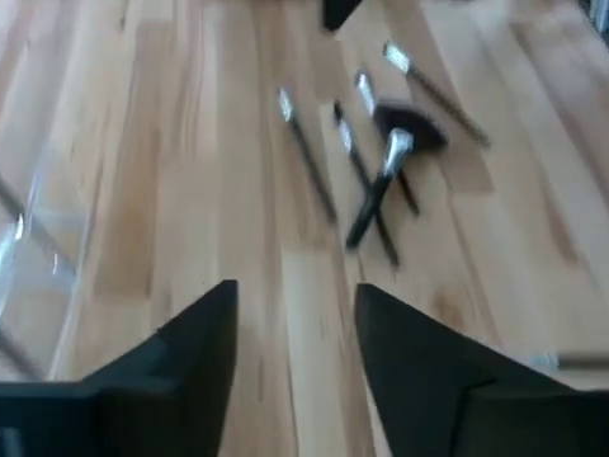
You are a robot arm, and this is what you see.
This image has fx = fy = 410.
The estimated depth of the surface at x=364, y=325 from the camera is 10 centimeters.
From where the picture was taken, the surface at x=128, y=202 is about 29 centimeters away.
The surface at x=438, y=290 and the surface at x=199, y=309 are 24 centimeters apart.
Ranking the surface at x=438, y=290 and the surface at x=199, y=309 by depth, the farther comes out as the surface at x=438, y=290.
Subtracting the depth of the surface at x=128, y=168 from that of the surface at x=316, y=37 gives 10 centimeters.
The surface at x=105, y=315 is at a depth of 25 centimeters.
